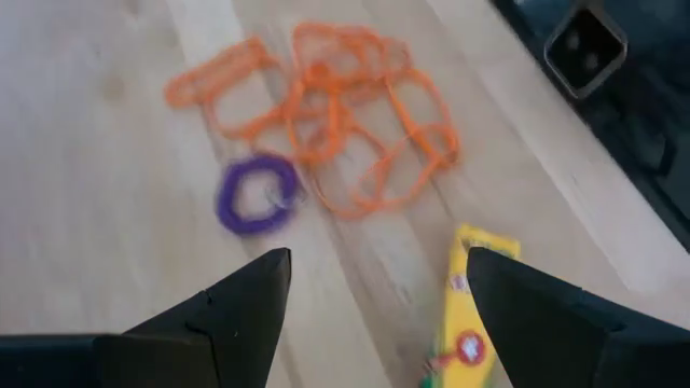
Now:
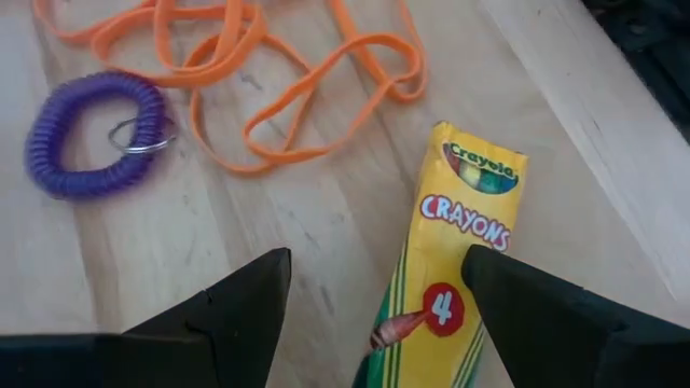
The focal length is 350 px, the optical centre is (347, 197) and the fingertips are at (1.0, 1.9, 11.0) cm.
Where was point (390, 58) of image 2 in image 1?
[437, 140]
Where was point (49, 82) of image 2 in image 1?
[218, 161]
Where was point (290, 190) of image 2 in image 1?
[378, 226]
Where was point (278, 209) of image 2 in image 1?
[371, 239]
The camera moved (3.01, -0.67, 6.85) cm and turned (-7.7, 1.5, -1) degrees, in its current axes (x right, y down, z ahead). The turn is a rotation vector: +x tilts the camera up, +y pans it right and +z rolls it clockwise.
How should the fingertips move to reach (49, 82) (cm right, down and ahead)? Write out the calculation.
Match in image 1: (218, 161)
Lens distortion: small
Without the rotation = (218, 161) rotated by (7.7, -1.5, 1) degrees = (205, 109)
Disparity in x = 205 − 49 = 156 px
Pixels from centre = 205 − 347 = -142 px
Depth = (focal length × move right − pixels from centre × move ahead) / disparity = (350 × 3.01 − (-142) × 6.85) / 156 = (1053.5 − (-972.7)) / 156 = 2026.2 / 156 = 13.0 cm
Right of the camera ≈ -11.3 cm
Down from the camera ≈ -4.3 cm
Offset = (right, down, depth) − fingertips = (-11.3, -4.3, 13.0) − (1.0, 1.9, 11.0) = (-12.3, -6.2, 2.0) cm
Between the fingers? no
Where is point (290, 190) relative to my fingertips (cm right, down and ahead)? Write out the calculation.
Match in image 1: (378, 226)
Lens distortion: small
Without the rotation = (378, 226) rotated by (7.7, -1.5, 1) degrees = (369, 179)
Disparity in x = 369 − 290 = 79 px
Pixels from centre = 369 − 347 = 22 px
Depth = (focal length × move right − pixels from centre × move ahead) / disparity = (350 × 3.01 − 22 × 6.85) / 79 = (1053.5 − 150.7) / 79 = 902.8 / 79 = 11.4 cm
Right of the camera = (x − centre x) × depth / focal length = (290 − 347) × 11.4 / 350 = -1.9 cm
Down from the camera = (y − centre y) × depth / focal length = (190 − 197) × 11.4 / 350 = -0.2 cm
Offset = (right, down, depth) − fingertips = (-1.9, -0.2, 11.4) − (1.0, 1.9, 11.0) = (-2.9, -2.1, 0.4) cm
Between the fingers? no
